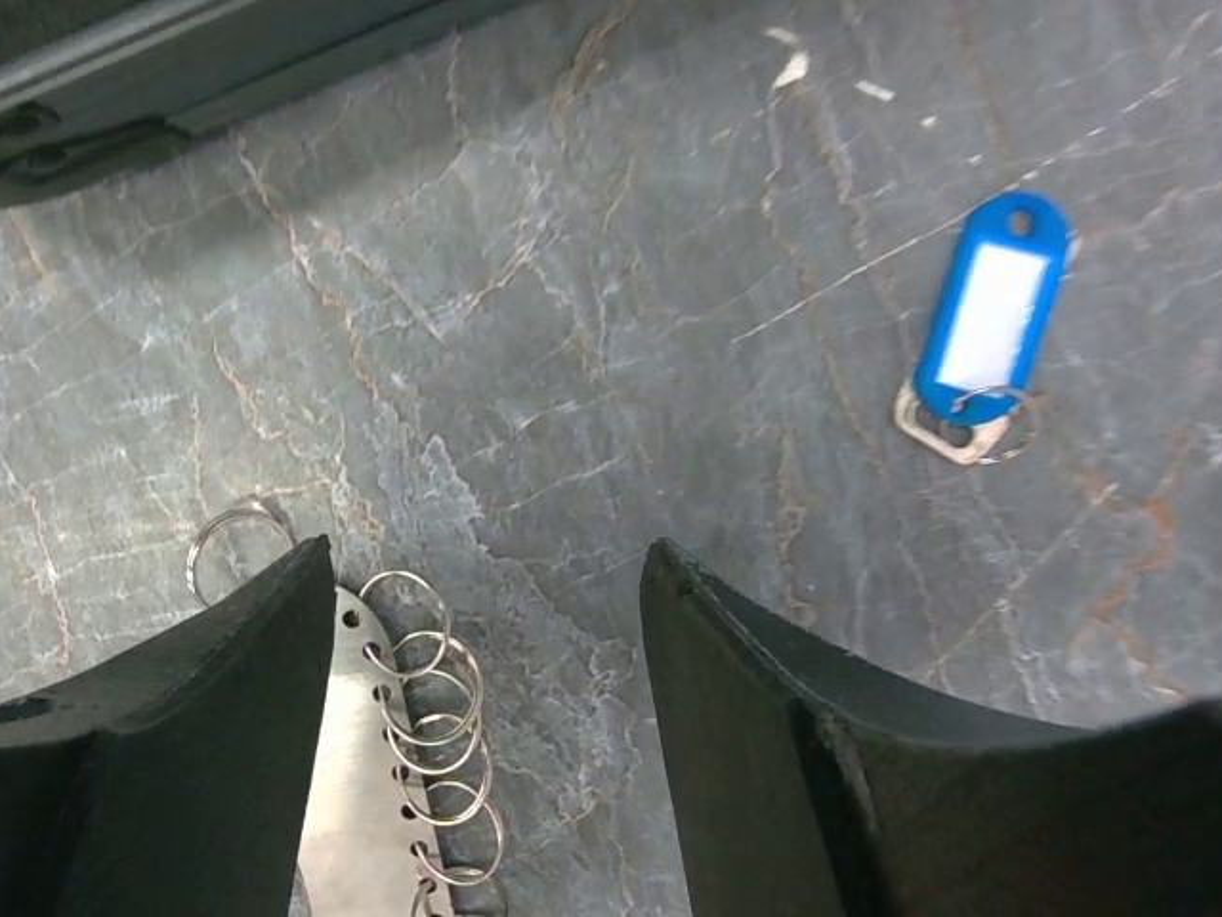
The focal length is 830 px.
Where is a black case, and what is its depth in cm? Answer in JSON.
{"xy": [98, 104], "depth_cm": 12.1}
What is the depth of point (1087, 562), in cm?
18.6
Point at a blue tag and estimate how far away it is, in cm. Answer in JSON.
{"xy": [1003, 281], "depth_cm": 16.9}
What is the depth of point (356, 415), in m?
0.175
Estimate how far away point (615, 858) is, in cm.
19.7
